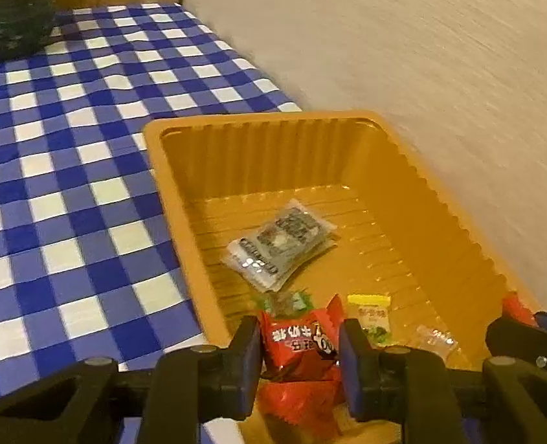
**Question:** Where along the depth axis is the spot at pixel x=41, y=400, counting from the camera? (Unit: centimeters)
**Answer:** 7.8 cm

**Question:** How far from the camera would you say the spot at pixel x=449, y=263 is? (Unit: centimeters)
**Answer:** 34.8 cm

**Question:** The spot at pixel x=191, y=159: less than 26 cm from camera?
**Answer:** no

**Question:** Compute the depth of the spot at pixel x=313, y=154 in camera coordinates. (Unit: centimeters)
**Answer:** 41.8 cm

**Question:** depth of the spot at pixel x=224, y=209
(Unit: centimeters)
**Answer:** 39.6 cm

**Question:** What's the distance from my viewpoint to the spot at pixel x=206, y=191? (Unit: centimeters)
**Answer:** 39.4 cm

**Question:** Give me the depth of the spot at pixel x=542, y=297. (Unit: centimeters)
**Answer:** 34.7 cm

